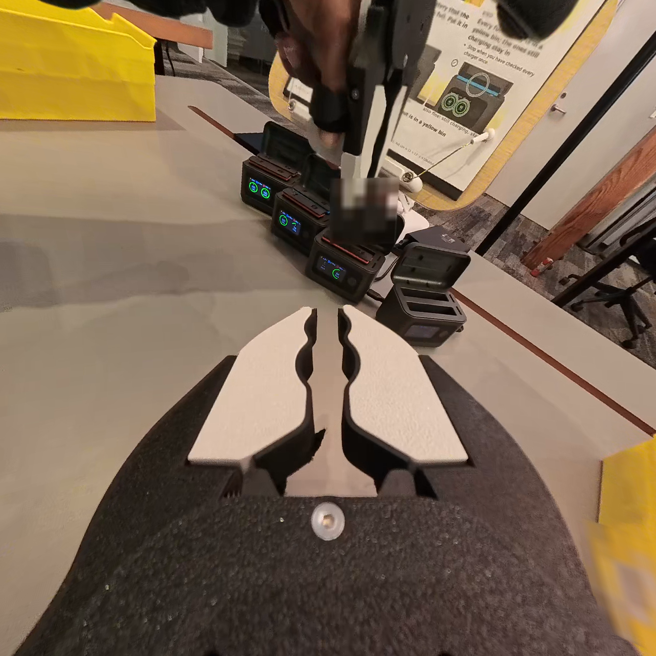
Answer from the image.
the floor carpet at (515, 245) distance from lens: 253.6 centimetres.
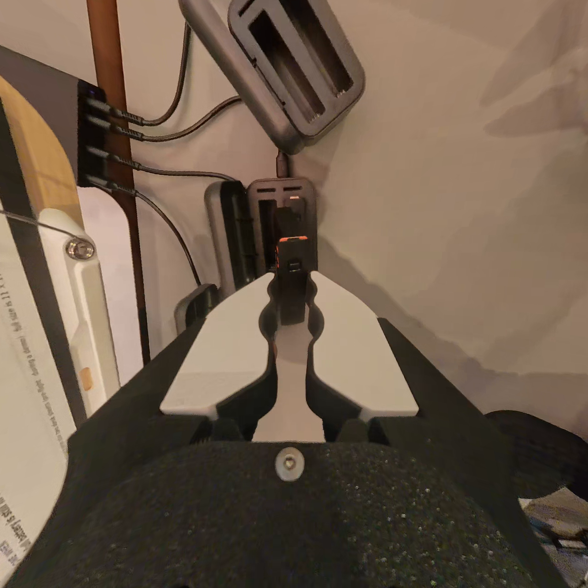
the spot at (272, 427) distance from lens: 33.3 centimetres.
